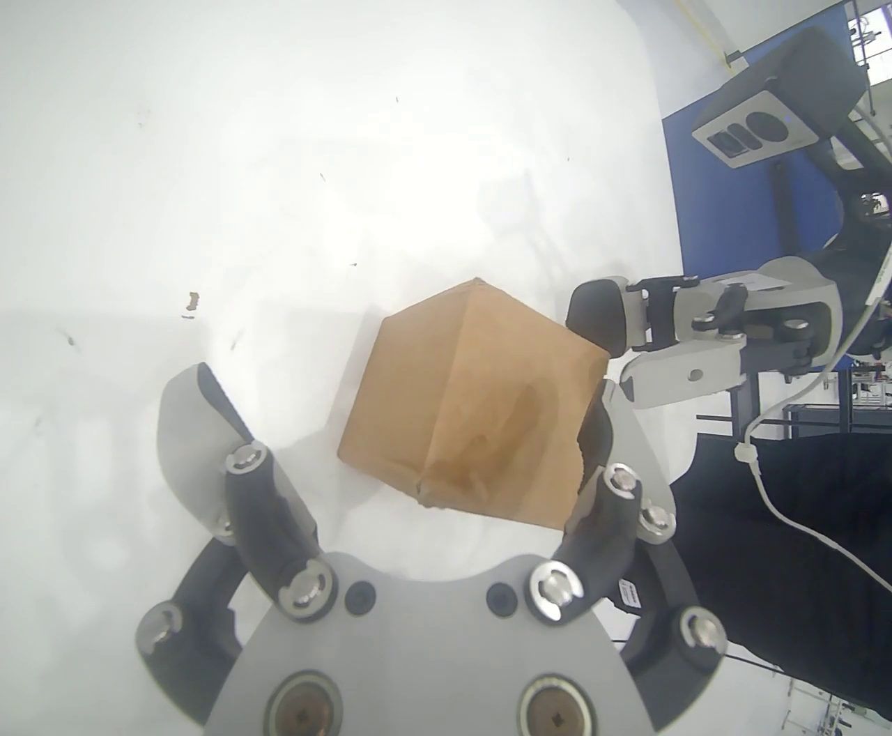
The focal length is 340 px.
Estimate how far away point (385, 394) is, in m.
0.140
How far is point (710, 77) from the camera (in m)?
2.695
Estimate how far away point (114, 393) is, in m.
0.122
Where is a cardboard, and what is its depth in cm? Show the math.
Position in the image: (475, 394)
Edge pixels: (446, 506), (516, 300)
Apparent span = sqrt((516 - 446)**2 + (506 - 300)**2) = 218 px
Real span ~ 7.4 cm
Depth = focal length * real span / apparent span = 340 * 7.4 / 218 = 11.5 cm
